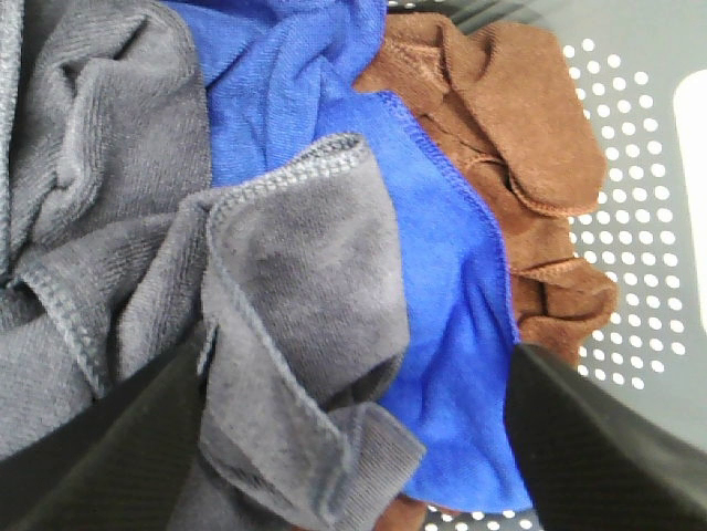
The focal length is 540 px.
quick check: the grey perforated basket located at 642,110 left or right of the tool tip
right
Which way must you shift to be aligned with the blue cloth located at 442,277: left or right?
right
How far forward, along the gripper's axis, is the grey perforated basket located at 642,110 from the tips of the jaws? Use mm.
144 mm
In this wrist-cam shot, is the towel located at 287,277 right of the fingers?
nope
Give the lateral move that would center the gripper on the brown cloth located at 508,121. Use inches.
2.9 in to the right
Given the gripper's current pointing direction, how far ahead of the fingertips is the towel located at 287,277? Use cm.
6.3 cm
